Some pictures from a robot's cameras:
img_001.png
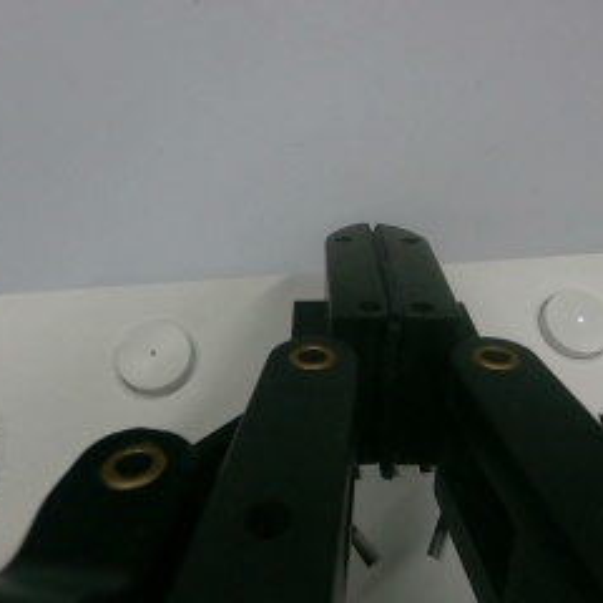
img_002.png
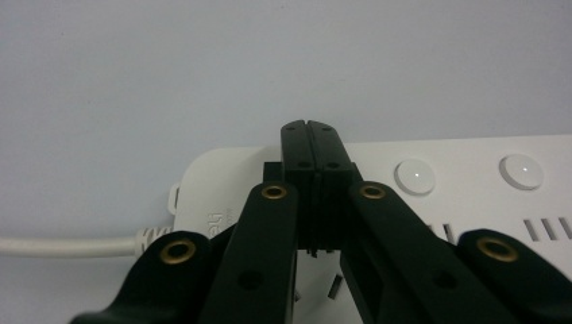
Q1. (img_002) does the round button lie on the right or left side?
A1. Right

